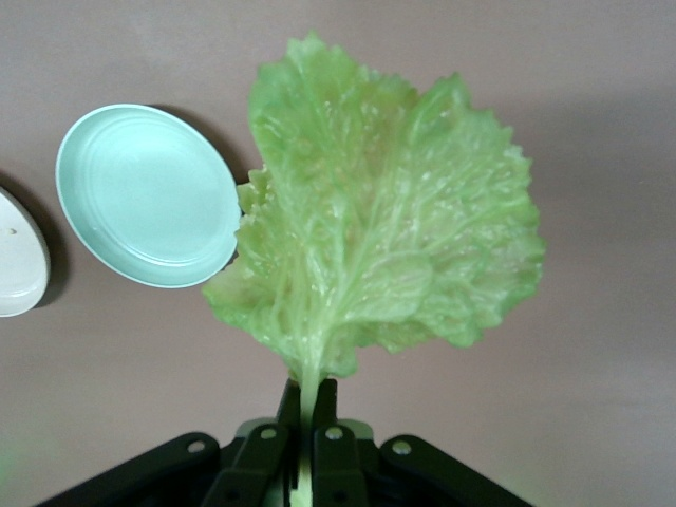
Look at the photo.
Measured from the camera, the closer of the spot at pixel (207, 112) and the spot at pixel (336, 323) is the spot at pixel (336, 323).
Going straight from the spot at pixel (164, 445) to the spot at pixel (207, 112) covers 35.7 centimetres.
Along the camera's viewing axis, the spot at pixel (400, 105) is 12.1 centimetres out.
